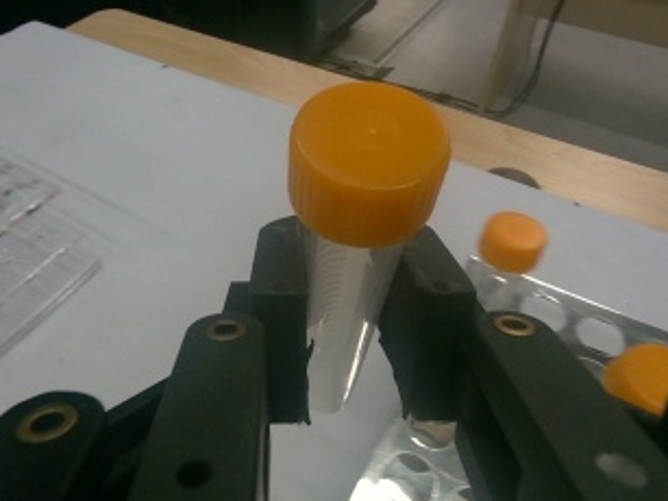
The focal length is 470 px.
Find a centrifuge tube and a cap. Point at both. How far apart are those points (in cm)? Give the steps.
Centrifuge tube: at (368, 136), depth ≈ 5.5 cm
Cap: at (512, 242), depth ≈ 15.5 cm
Offset in the image plane ≈ 6.1 cm
Depth offset = 15.5 - 5.5 = 10.0 cm
Straight-line distance = √(offset in the image plane² + depth offset²) = √(6.1² + 10.0²) = 11.7 cm
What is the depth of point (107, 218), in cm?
34.1
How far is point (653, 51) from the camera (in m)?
1.83
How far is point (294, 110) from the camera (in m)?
0.43
